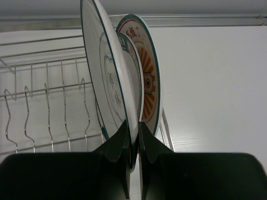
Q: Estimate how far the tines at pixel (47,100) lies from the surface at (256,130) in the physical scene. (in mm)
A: Best guess: 470 millimeters.
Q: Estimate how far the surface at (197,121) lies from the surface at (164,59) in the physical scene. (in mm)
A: Best guess: 168 millimeters.
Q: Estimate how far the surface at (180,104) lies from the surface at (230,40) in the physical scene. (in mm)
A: Best guess: 245 millimeters.
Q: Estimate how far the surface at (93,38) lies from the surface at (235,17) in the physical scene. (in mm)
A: Best guess: 479 millimeters.
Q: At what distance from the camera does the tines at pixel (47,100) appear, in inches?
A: Close to 13.5 inches.
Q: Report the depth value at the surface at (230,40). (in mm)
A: Its depth is about 443 millimeters.
